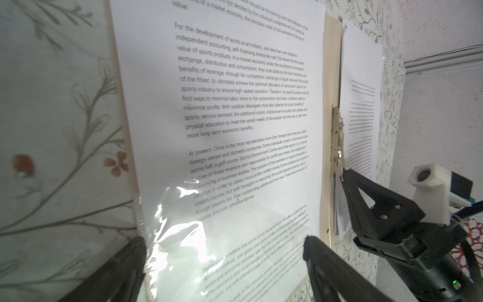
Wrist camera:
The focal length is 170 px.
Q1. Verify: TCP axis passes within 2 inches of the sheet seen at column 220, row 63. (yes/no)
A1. no

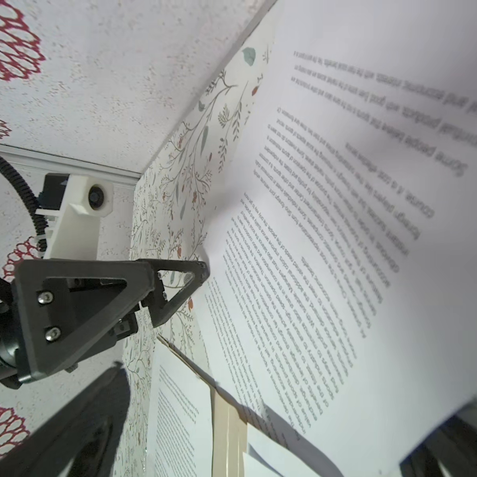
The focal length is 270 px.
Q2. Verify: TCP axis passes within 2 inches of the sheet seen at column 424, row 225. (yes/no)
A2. no

